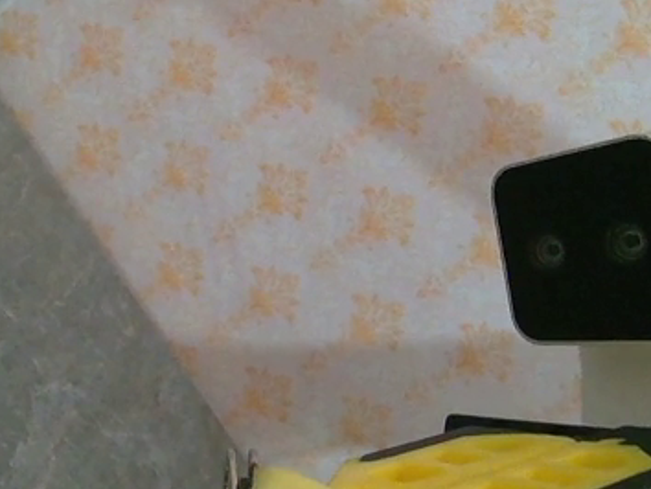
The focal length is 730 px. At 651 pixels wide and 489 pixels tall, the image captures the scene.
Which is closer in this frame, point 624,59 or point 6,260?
point 6,260

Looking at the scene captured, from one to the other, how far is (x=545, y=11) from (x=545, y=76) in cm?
5.0

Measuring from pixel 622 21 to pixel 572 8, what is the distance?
3.7cm

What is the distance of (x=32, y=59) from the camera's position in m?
0.684

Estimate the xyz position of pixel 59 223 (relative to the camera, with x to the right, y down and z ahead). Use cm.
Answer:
(-23.0, -1.8, 60.2)

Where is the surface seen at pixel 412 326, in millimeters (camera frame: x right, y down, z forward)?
(73, 71, 639)

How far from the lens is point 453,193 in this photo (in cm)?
62.1

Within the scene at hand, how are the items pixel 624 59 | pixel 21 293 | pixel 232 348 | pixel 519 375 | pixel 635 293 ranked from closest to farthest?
pixel 635 293
pixel 21 293
pixel 624 59
pixel 519 375
pixel 232 348

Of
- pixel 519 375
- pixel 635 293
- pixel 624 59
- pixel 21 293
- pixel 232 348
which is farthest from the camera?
pixel 232 348

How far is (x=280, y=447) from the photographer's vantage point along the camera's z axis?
67.3cm

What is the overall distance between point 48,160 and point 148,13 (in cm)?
17.5

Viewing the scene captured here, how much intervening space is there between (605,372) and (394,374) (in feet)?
1.579

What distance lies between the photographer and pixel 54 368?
18.96 inches

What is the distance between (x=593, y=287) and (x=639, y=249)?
1.3cm

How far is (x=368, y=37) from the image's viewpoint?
24.43 inches

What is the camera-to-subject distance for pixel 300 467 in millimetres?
671

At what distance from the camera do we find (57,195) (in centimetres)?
62.8

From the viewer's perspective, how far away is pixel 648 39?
58.2 centimetres

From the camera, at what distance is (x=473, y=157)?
615mm

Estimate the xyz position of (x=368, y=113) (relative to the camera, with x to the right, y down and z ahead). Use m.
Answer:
(0.035, -0.112, 0.627)

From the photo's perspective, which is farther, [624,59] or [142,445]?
[624,59]

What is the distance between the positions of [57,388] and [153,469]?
9.5cm

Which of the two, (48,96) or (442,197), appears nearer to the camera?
(442,197)
